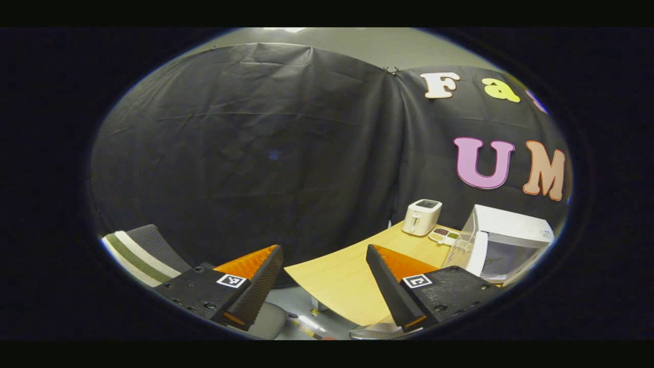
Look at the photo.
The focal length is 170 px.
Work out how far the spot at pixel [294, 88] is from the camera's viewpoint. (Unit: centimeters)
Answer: about 52.8 centimeters
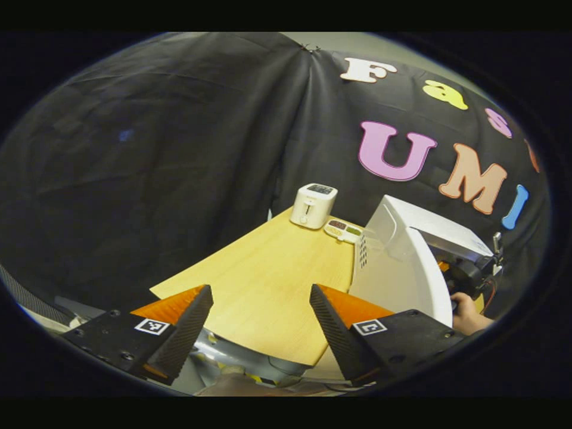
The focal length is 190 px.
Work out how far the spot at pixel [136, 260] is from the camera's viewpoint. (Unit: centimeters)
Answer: about 45.0 centimeters
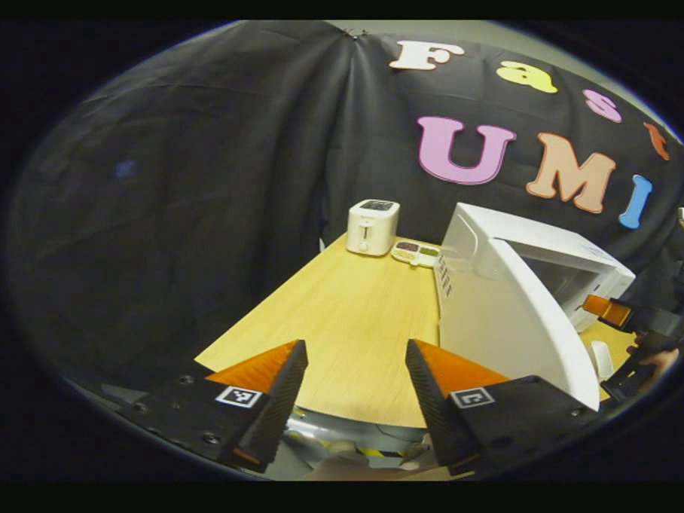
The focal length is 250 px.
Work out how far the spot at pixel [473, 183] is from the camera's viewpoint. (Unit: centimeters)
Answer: about 64.6 centimeters
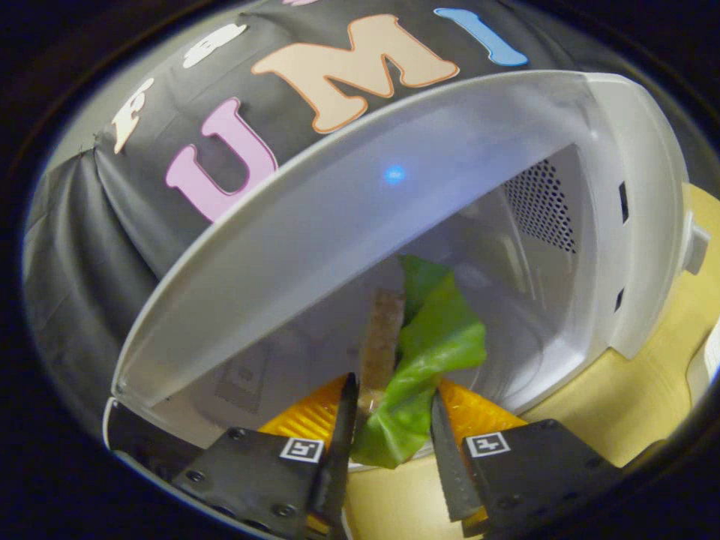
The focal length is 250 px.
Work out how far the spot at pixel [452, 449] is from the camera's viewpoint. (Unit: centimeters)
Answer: about 5.9 centimeters
